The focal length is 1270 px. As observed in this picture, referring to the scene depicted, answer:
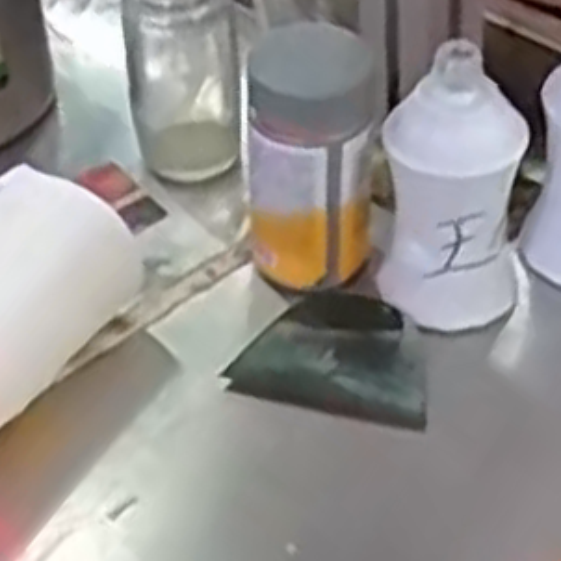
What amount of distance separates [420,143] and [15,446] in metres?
0.202

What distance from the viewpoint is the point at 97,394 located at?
0.524m

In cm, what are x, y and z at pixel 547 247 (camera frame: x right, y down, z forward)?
(11.5, -1.4, 54.6)

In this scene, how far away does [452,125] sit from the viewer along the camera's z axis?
0.496 metres

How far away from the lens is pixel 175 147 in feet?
2.040

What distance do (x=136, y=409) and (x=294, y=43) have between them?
169mm

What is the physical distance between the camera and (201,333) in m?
0.552

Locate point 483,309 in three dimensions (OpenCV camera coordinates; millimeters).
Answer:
(86, 12, 537)

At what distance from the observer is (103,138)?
67.0 cm

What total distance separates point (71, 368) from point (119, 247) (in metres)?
0.054

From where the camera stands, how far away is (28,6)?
627 mm

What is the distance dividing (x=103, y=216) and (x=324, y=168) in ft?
0.306

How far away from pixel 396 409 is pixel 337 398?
0.080ft

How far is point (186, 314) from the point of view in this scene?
561mm

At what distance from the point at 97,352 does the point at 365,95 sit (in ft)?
0.510

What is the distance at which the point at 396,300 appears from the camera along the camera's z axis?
0.534 meters

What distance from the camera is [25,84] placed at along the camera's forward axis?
644 millimetres

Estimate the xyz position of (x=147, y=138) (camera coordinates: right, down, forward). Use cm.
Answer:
(-6.5, -7.0, 62.2)
